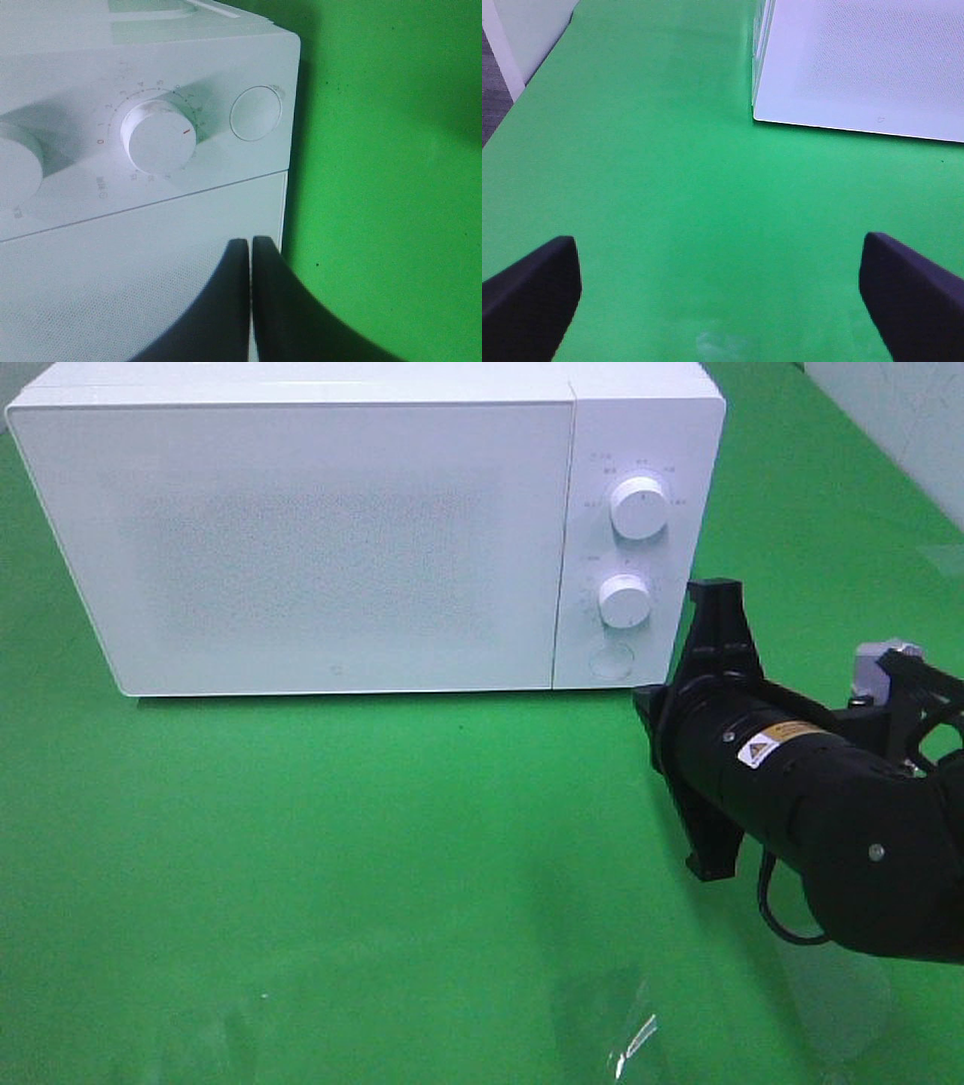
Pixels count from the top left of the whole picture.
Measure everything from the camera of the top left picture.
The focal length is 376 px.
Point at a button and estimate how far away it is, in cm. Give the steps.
Pixel: (256, 113)
Edge pixels: (235, 133), (275, 93)
Apparent size = √((275 - 235)² + (133 - 93)²) = 57 px
Actual size ≈ 3.4 cm
Distance from the camera = focal length × actual size / apparent size = 376 × 3.4 / 57 = 22.4 cm
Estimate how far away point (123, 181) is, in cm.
21.5
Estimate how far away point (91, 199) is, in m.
0.213
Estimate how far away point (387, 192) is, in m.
0.196
